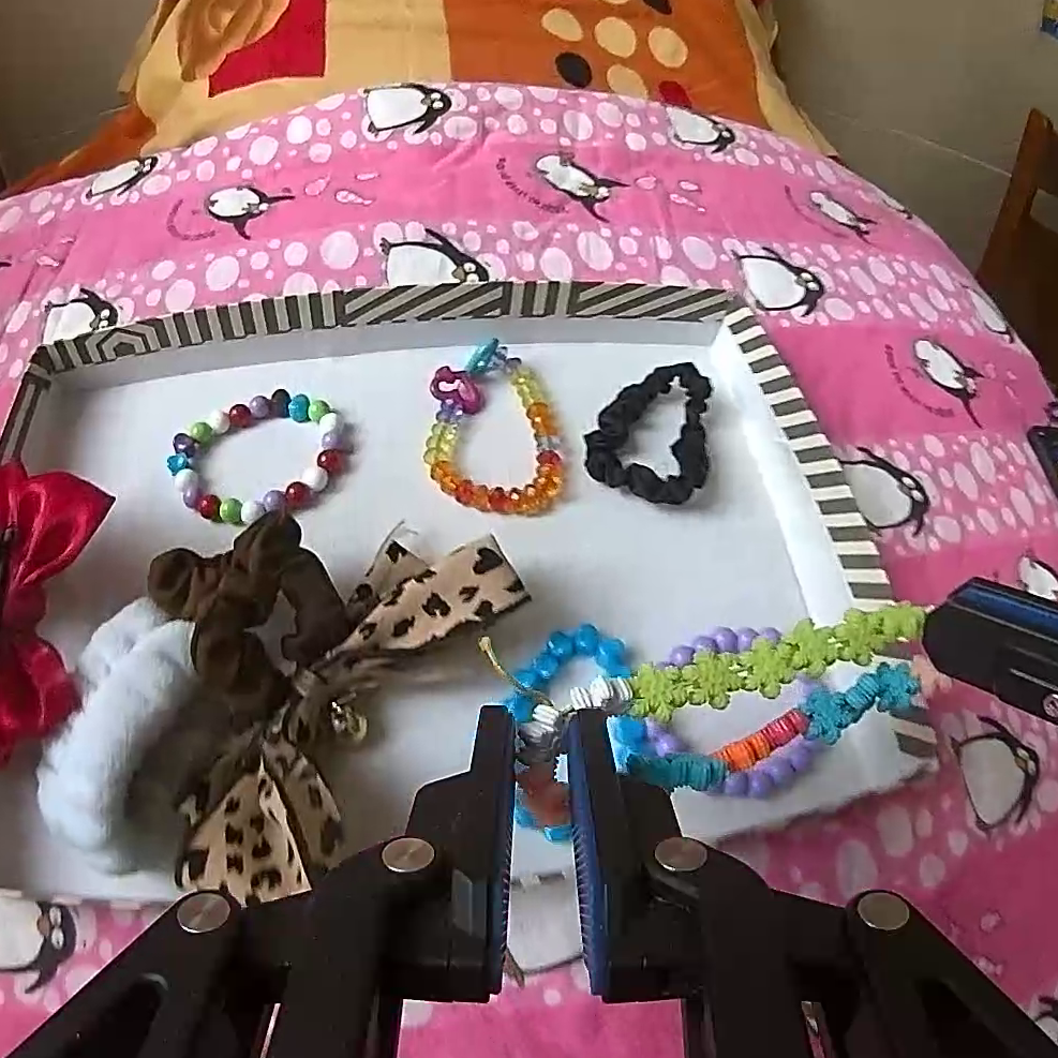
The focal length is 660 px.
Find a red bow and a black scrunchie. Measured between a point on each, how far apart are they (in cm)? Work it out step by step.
Red bow: at (11, 533), depth ~ 16.4 cm
Black scrunchie: at (619, 416), depth ~ 26.5 cm
Difference in the image plane ~ 21.0 cm
Depth difference = 26.5 - 16.4 = 10.1 cm
Distance = sqrt(difference in the image plane**2 + depth difference**2) = sqrt(21.0**2 + 10.1**2) = 23.3 cm
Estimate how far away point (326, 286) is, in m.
0.29
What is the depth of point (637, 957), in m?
0.07
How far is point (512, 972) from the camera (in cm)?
17.4
